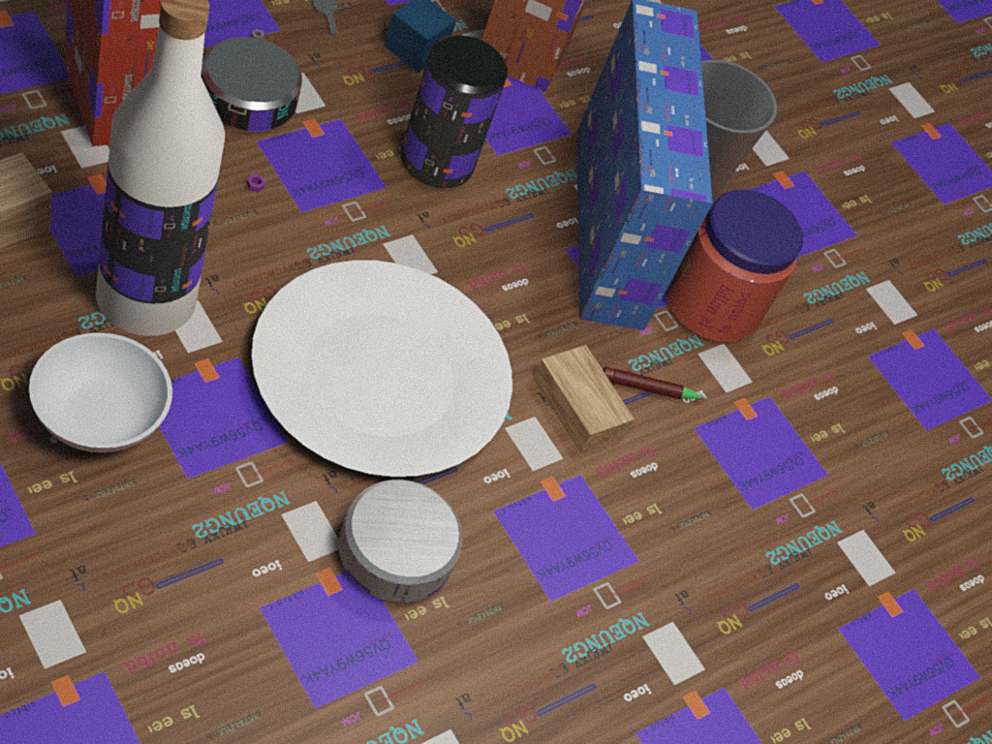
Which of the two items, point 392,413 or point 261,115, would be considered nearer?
point 392,413

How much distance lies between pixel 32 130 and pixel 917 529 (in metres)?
0.78

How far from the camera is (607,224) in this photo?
132.0cm

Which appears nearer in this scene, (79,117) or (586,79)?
(79,117)

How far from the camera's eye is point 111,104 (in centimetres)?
130.8

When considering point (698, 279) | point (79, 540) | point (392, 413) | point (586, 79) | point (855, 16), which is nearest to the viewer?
point (79, 540)

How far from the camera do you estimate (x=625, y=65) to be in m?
1.35

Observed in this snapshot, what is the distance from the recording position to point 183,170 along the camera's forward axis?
110.4 cm

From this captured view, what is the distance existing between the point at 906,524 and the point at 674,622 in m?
0.23

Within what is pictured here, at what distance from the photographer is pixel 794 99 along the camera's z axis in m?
1.59

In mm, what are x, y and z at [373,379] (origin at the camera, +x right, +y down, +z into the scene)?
(-95, 6, 1271)

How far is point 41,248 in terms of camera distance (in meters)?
1.27

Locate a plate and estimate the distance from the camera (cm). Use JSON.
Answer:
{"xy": [382, 368], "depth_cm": 127.9}

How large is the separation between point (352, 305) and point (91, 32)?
0.953 feet

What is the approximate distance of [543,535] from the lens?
4.041 feet

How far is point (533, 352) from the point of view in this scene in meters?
1.33

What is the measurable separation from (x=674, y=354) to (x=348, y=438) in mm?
301

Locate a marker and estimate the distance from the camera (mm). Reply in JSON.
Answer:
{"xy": [649, 384], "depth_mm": 1328}

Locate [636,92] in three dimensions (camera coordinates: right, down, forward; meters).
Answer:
(0.111, -0.220, 1.297)
